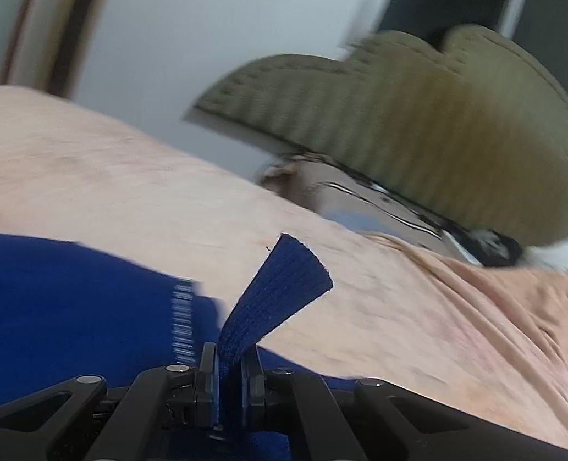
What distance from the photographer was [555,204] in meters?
1.567

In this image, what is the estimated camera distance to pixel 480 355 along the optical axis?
44.6 cm

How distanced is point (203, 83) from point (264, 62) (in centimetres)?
21.6

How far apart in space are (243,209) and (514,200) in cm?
145.7

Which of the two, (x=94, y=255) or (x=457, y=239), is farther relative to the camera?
(x=457, y=239)

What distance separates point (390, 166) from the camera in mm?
1444

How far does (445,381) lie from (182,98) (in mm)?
1233

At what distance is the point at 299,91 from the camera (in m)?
1.317

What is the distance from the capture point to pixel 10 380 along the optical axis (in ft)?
0.493

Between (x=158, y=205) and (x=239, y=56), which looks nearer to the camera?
(x=158, y=205)

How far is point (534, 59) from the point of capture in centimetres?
131.8

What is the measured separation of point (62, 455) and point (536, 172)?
1851 mm

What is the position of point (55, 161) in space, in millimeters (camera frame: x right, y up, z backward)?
(-248, 80, -399)

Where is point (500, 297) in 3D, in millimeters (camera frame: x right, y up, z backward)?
(358, -103, -601)

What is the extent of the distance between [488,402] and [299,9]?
1293mm

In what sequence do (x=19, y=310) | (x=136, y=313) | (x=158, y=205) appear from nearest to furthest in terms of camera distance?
1. (x=19, y=310)
2. (x=136, y=313)
3. (x=158, y=205)

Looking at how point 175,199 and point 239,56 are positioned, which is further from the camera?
point 239,56

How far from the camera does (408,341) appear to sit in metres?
0.397

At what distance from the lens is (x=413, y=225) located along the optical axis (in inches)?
46.57

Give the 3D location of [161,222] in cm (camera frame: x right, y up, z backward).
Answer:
(-11.9, 0.9, -38.7)

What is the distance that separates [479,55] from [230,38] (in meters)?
0.905

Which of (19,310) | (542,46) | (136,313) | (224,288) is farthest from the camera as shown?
(542,46)

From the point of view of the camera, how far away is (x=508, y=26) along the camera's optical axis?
52.02 inches
